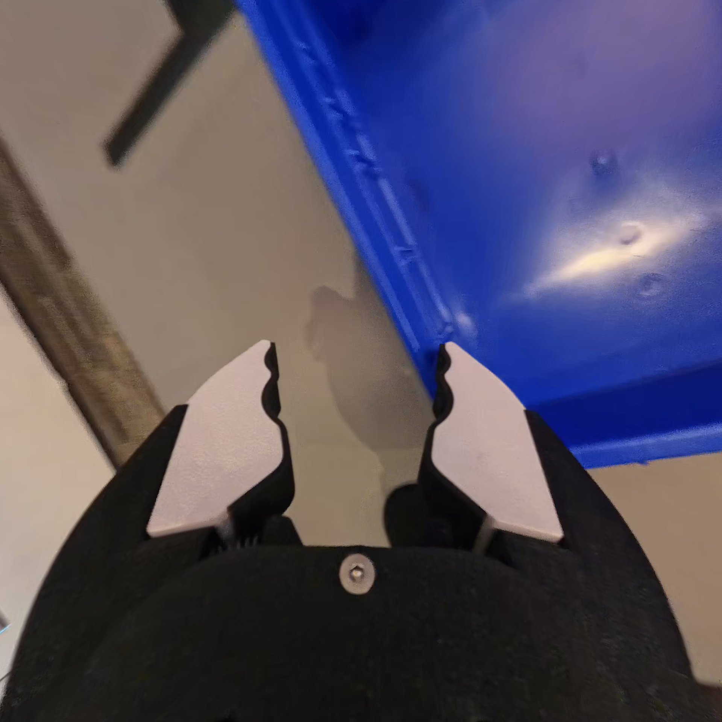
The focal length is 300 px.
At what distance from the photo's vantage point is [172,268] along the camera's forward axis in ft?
1.01

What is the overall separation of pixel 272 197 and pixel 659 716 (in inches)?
11.34

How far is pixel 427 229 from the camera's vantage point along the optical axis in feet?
0.67

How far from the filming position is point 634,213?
0.16 meters

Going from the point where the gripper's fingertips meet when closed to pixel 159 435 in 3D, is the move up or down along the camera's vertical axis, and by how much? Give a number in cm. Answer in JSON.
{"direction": "down", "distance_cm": 2.7}

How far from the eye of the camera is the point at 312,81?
5.10 inches

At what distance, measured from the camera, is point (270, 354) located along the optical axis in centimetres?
11.7

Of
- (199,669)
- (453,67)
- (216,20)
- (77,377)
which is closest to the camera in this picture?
(199,669)

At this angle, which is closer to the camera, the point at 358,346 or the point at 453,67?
the point at 453,67

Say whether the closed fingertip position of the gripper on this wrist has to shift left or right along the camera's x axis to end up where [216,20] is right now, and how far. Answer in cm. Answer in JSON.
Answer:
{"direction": "left", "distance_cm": 10.0}

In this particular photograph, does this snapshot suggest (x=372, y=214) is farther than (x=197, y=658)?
Yes

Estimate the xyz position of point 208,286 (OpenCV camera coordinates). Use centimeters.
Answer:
(-14.9, -7.3, 29.6)

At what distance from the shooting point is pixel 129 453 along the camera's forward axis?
203.3 centimetres

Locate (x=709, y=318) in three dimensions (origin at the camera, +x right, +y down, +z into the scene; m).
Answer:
(0.190, -0.023, 0.166)

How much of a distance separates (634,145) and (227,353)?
340 mm

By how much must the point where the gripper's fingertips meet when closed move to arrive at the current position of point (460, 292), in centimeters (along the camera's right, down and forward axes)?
(7.0, -4.0, 6.6)

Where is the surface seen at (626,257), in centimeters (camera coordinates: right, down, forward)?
(14.9, -5.8, 17.0)

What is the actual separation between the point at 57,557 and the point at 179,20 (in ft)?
1.11

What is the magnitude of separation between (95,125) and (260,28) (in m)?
0.29

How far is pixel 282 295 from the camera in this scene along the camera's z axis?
26.8 cm

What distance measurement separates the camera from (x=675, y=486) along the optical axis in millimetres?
198

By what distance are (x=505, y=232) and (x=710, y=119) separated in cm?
9.4

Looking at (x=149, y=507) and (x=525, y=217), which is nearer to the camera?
(x=149, y=507)

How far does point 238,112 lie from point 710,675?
553 millimetres

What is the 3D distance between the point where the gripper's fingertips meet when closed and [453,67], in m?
0.17

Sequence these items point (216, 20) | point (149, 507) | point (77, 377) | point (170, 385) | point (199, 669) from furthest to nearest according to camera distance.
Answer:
point (77, 377)
point (170, 385)
point (216, 20)
point (149, 507)
point (199, 669)

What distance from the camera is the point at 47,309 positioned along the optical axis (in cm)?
184.4
